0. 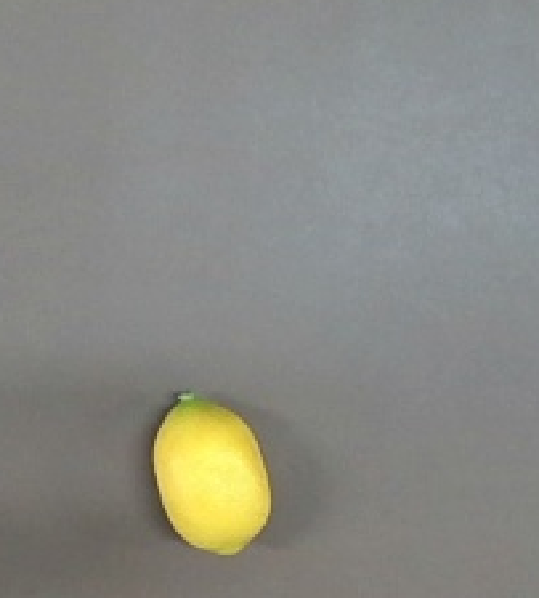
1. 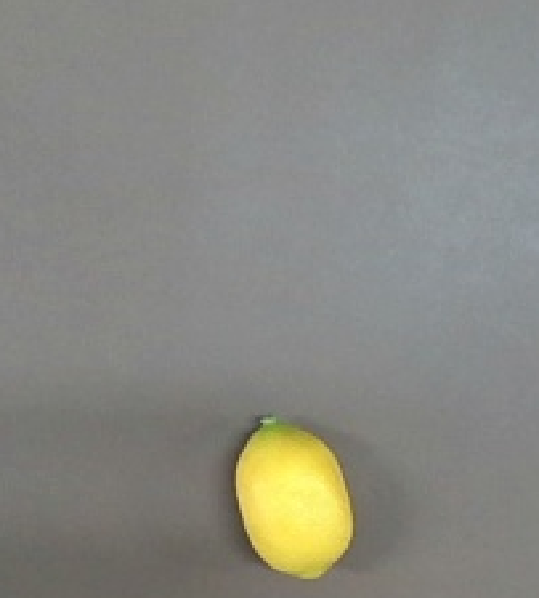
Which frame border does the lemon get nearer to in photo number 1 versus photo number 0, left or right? Right.
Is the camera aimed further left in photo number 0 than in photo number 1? No.
